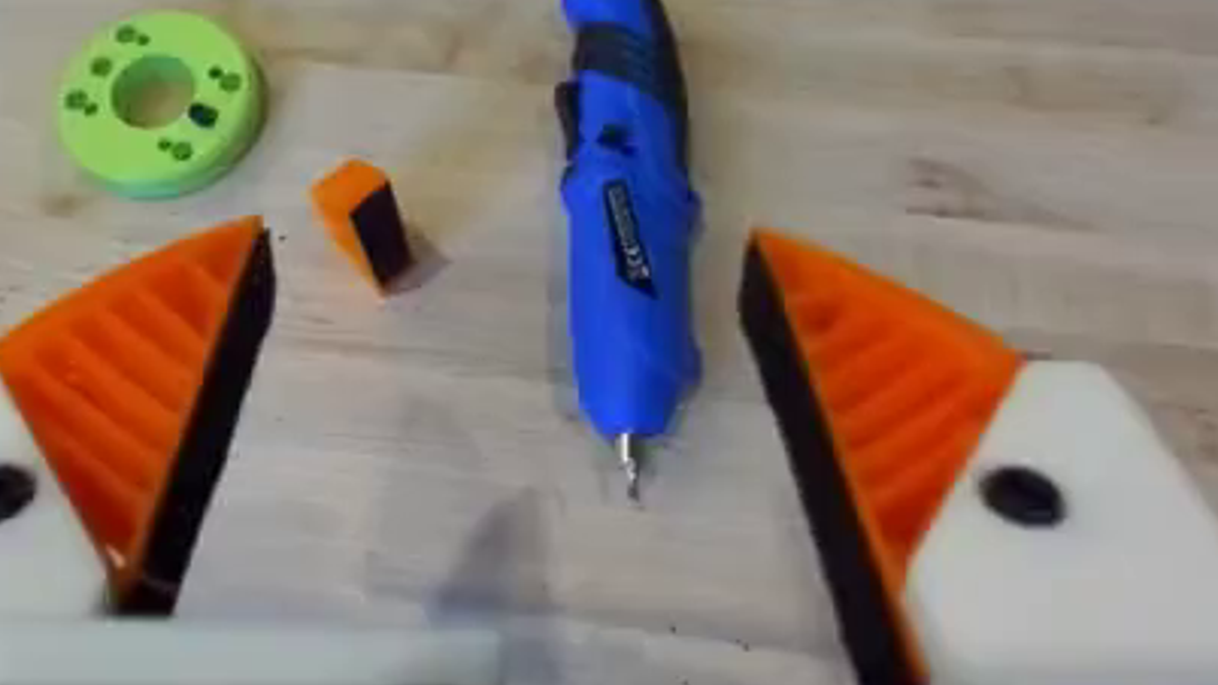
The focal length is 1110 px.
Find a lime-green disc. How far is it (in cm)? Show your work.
Pixel: (162, 95)
Opposite edges: (90, 175), (229, 35)
Size in pixels = sqrt((229 - 90)^2 + (175 - 35)^2) = 197 px
Actual size: about 8.7 cm
Depth = focal length * actual size / size in pixels = 1110 * 8.7 / 197 = 49.0 cm
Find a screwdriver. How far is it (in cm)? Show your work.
Pixel: (622, 95)
Opposite edges: (566, 239), (690, 231)
Size in pixels = sqrt((690 - 566)^2 + (239 - 231)^2) = 124 px
Actual size: about 4.9 cm
Depth = focal length * actual size / size in pixels = 1110 * 4.9 / 124 = 43.9 cm
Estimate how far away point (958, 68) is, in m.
0.501
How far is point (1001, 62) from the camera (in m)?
0.501
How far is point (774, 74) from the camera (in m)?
0.504
